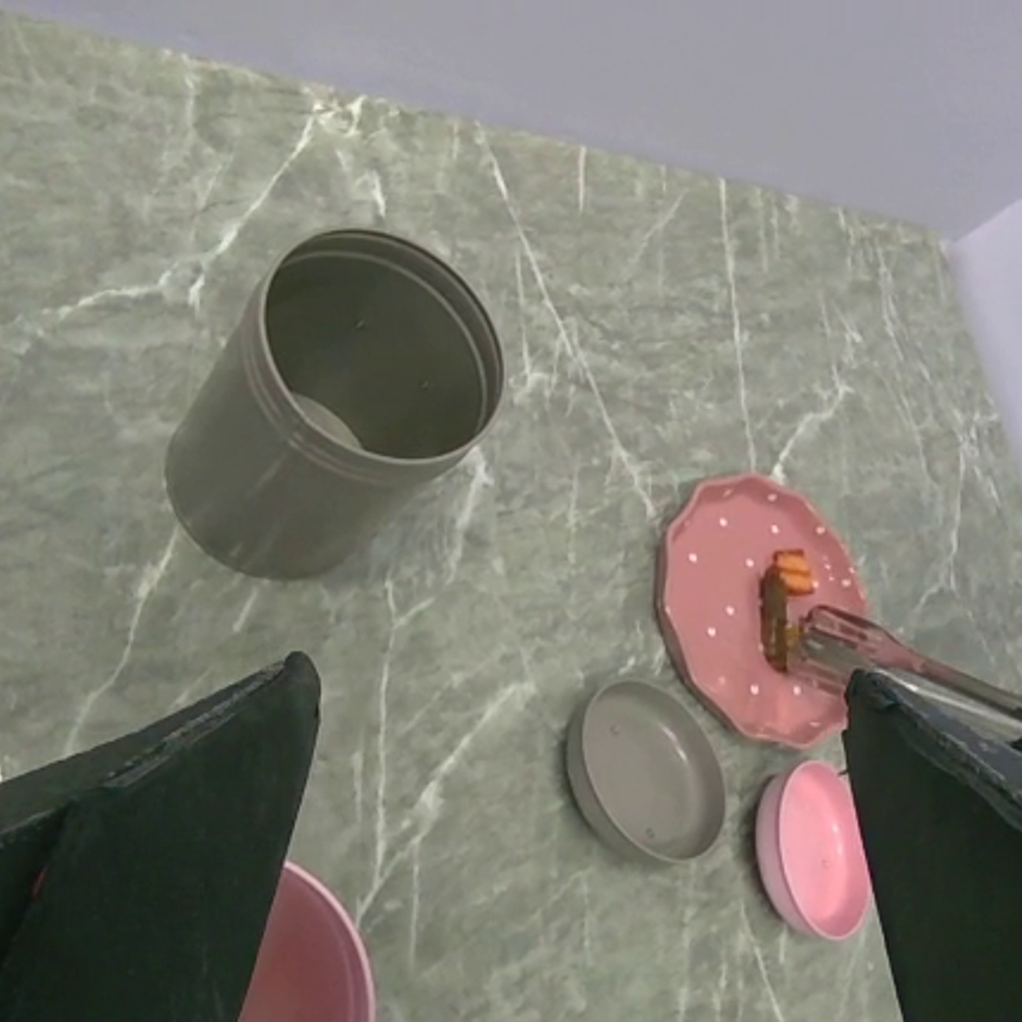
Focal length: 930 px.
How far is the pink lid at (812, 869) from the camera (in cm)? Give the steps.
Physical size ≈ 11.1 cm
Edge pixels: (790, 769), (828, 939)
Size in the image = √((828 − 790)² + (939 − 769)²) = 174 px
Depth = focal length × physical size / size in the image = 930 × 11.1 / 174 = 59.3 cm
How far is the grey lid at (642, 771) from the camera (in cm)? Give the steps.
Physical size ≈ 11.8 cm
Edge pixels: (600, 686), (686, 859)
Size in the image = √((686 − 600)² + (859 − 686)²) = 193 px
Depth = focal length × physical size / size in the image = 930 × 11.8 / 193 = 56.9 cm
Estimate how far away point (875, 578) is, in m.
0.763
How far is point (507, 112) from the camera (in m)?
0.655
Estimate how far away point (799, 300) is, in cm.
81.5
